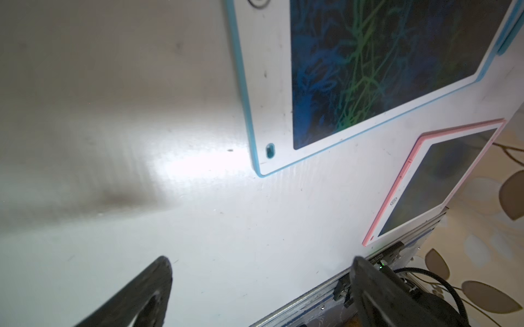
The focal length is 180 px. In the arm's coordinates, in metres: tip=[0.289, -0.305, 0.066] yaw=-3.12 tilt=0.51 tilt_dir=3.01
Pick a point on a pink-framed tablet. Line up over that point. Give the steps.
Pink-framed tablet: pixel (444, 156)
Spot straight below the gripper: (228, 203)
Offset right in the image ≈ 0.341 m
Offset up in the image ≈ -0.045 m (measured in the arm's xy plane; from this camera angle, the point appears above the landing spot)
Image right, in the arm's axes = (cos(yaw), sin(yaw)) = (cos(-3.12), sin(-3.12)) = (-1.000, -0.022)
Image up, in the arm's axes = (-sin(yaw), cos(yaw)) = (0.022, -1.000)
Move = offset right × image right + offset up × image up = 0.341 × (-1.000, -0.022) + (-0.045) × (0.022, -1.000) = (-0.342, 0.037) m
Target = tip + move = (0.289, -0.305) + (-0.342, 0.037) = (-0.053, -0.268) m
Length of the move = √((-0.342)² + 0.037²) = 0.344 m
Lined up to begin with (within 0.02 m)? 0.344 ≥ 0.02, so no
